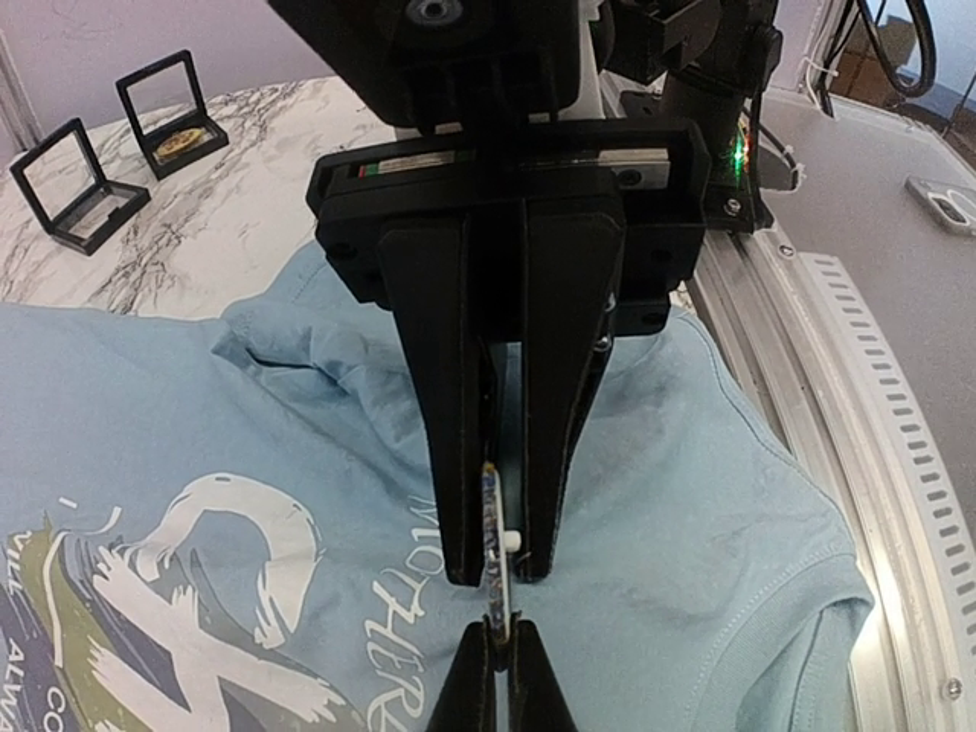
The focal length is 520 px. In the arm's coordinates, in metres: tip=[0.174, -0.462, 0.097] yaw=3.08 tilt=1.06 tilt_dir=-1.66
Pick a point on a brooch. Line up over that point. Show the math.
Brooch: at (496, 557)
Spot straight below the gripper: (494, 669)
Error right in the picture ≈ -0.001 m
Error up in the picture ≈ 0.015 m
Picture right, in the arm's axes = (cos(yaw), sin(yaw)) = (cos(3.08), sin(3.08)) = (-0.998, 0.062)
Picture up, in the arm's axes = (-sin(yaw), cos(yaw)) = (-0.062, -0.998)
Move = error right × picture right + error up × picture up = -0.001 × (-0.998, 0.062) + 0.015 × (-0.062, -0.998) = (0.000, -0.015) m
Goal = tip + move = (0.174, -0.462) + (0.000, -0.015) = (0.174, -0.477) m
Distance to move = √(0.000² + (-0.015)²) = 0.015 m
Already lined up (within 0.02 m)? 0.015 < 0.02, so yes
